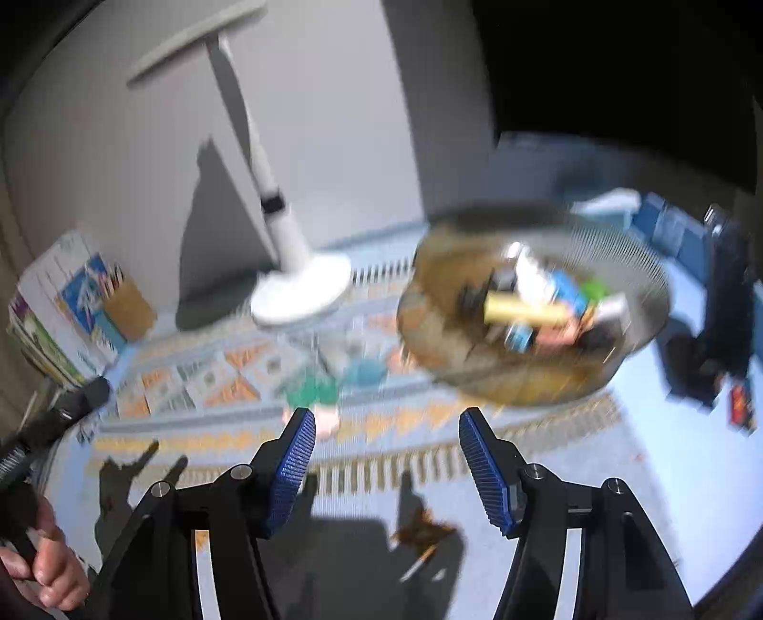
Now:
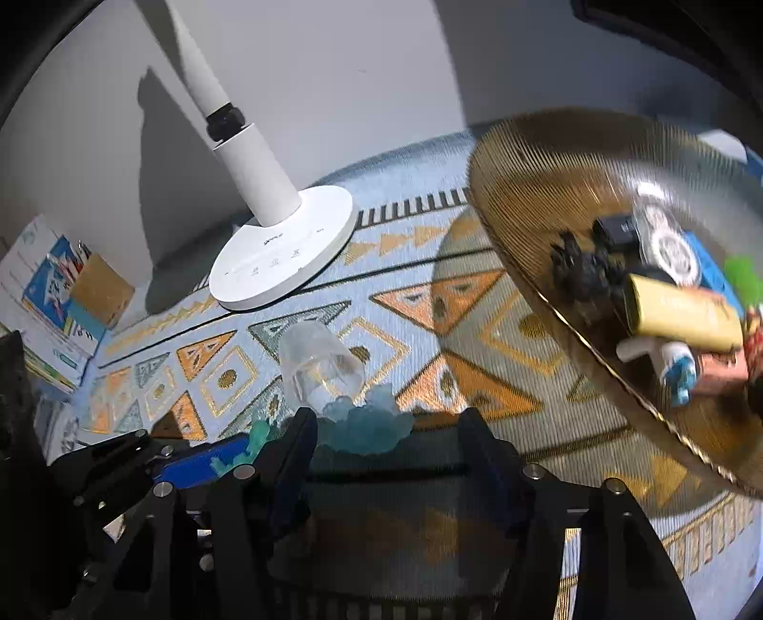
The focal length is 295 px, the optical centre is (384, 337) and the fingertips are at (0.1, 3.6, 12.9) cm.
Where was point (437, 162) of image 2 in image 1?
[403, 241]
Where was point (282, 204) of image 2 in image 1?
[303, 260]
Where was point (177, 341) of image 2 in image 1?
[222, 347]
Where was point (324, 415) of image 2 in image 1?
[342, 375]
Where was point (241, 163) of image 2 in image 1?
[280, 228]
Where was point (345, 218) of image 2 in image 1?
[348, 272]
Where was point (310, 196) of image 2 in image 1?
[320, 256]
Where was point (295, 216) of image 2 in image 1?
[311, 269]
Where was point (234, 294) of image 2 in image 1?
[274, 315]
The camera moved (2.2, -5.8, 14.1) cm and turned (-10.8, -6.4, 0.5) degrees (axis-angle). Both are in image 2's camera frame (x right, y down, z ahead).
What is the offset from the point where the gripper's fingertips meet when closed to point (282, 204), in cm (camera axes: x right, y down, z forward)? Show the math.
Match in image 1: (303, 260)
Lens distortion: too large to triangulate
Depth by eye ≈ 24.5 cm
Right of the camera ≈ -9.6 cm
Down from the camera ≈ -12.5 cm
Offset = (right, down, depth) - fingertips = (-9.6, -12.5, 24.5) - (0.1, 3.6, 12.9) = (-9.7, -16.1, 11.6) cm
Between the fingers? no
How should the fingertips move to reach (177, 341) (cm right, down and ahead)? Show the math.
Match in image 1: (222, 347)
Lens distortion: too large to triangulate
Depth by eye ≈ 23.8 cm
Right of the camera ≈ -20.3 cm
Down from the camera ≈ 0.3 cm
Offset = (right, down, depth) - fingertips = (-20.3, 0.3, 23.8) - (0.1, 3.6, 12.9) = (-20.4, -3.3, 10.9) cm
Between the fingers? no
